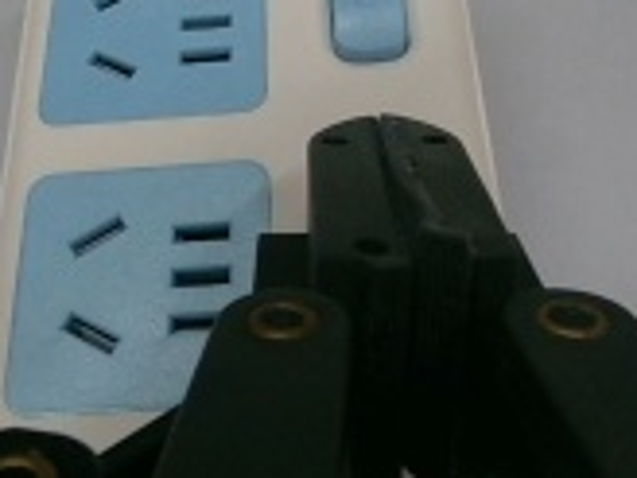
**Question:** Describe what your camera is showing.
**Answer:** A black gripper is held over a cream power strip with light blue socket panels and a blue switch, on a plain grey surface.

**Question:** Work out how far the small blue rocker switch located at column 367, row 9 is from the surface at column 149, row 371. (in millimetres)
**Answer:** Best guess: 62mm.

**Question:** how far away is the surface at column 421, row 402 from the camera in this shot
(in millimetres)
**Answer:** The depth is 80mm.

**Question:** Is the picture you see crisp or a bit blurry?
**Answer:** It is a bit blurry, with soft edges and little fine detail.

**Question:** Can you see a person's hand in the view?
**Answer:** No, there isn't one.

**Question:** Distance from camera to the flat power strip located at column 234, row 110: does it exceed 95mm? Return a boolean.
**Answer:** True

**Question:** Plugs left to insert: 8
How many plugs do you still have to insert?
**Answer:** I still have 8 plugs to insert.

